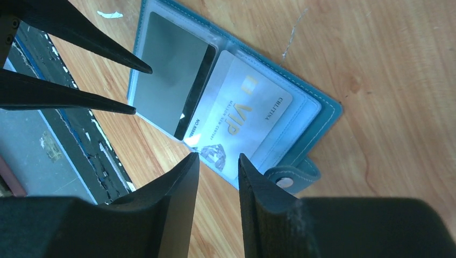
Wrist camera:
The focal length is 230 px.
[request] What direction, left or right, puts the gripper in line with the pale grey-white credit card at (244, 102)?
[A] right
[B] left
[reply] [A]
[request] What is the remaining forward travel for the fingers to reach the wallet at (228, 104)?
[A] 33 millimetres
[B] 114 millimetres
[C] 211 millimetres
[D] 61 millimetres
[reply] [A]
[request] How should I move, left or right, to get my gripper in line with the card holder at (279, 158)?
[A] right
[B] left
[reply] [A]
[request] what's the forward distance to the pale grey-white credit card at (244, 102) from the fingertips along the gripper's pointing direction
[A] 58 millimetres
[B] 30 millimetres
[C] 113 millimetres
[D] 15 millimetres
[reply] [B]
